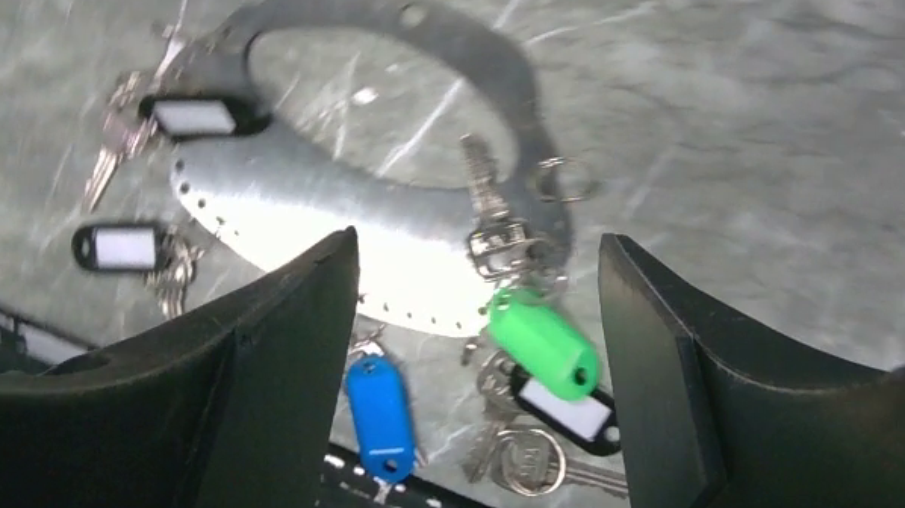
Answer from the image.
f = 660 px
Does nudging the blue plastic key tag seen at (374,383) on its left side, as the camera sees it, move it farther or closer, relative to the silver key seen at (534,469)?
closer

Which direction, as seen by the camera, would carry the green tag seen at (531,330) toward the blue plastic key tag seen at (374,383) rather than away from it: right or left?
left

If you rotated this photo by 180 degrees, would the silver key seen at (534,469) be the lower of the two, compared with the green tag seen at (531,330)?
no

